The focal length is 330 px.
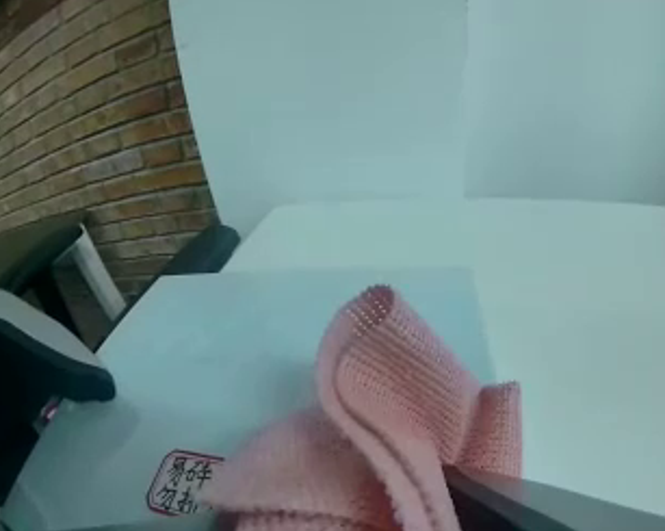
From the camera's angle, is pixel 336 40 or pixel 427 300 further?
pixel 336 40

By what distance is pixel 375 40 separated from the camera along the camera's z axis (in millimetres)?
386

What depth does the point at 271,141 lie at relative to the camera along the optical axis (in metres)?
0.499

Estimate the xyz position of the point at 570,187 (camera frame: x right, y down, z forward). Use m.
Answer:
(0.473, -0.177, 0.544)

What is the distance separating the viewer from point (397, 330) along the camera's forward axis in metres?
0.097

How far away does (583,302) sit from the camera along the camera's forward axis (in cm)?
22.7

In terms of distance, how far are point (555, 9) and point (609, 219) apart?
388 millimetres

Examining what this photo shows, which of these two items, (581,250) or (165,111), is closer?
(581,250)

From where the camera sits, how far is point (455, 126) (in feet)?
1.354

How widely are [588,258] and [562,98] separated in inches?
15.14

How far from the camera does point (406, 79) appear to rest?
1.313ft

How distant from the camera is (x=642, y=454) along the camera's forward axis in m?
0.109

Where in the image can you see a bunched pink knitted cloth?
(375,473)

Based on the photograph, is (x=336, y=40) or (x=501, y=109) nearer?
(x=336, y=40)

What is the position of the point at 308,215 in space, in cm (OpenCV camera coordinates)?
(-3.5, -7.2, 49.0)

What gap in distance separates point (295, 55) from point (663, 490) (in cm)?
57.2

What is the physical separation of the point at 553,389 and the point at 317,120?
44.5 cm

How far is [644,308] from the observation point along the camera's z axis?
7.79 inches
